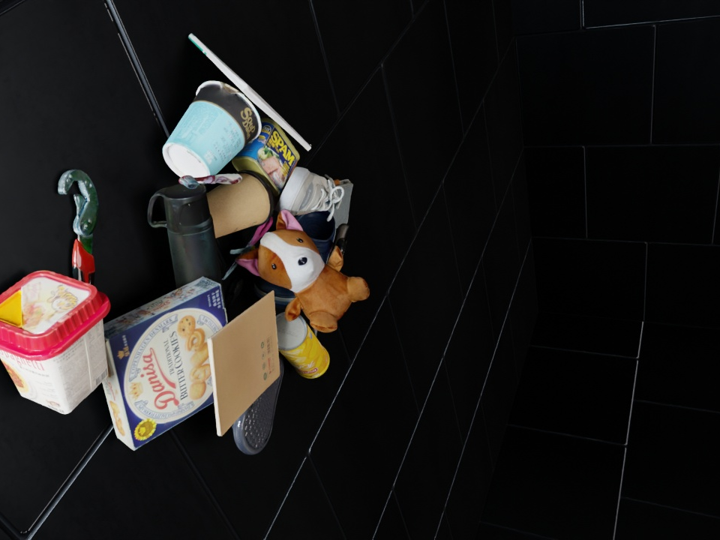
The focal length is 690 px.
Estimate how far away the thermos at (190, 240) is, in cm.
99.0
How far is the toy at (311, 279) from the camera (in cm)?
111.0
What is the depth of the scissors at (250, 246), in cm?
113.5
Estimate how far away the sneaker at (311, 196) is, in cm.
120.1
